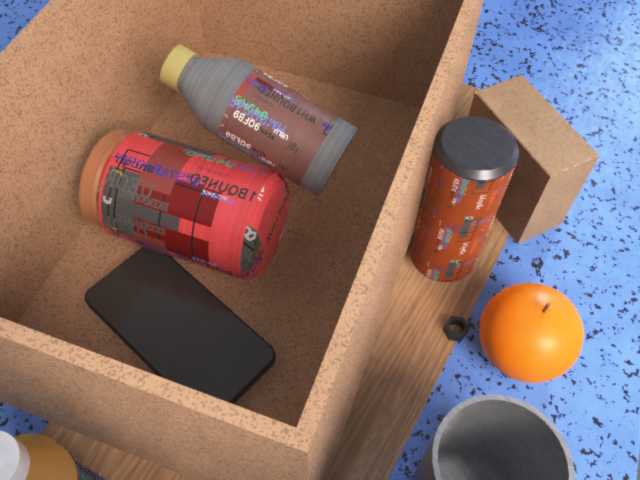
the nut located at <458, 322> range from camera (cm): 47.7
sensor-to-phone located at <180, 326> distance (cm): 46.7
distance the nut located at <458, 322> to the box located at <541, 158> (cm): 13.2
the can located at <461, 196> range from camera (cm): 40.7
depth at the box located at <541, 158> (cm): 45.6
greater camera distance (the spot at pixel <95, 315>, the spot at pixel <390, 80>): spot at pixel <390, 80>
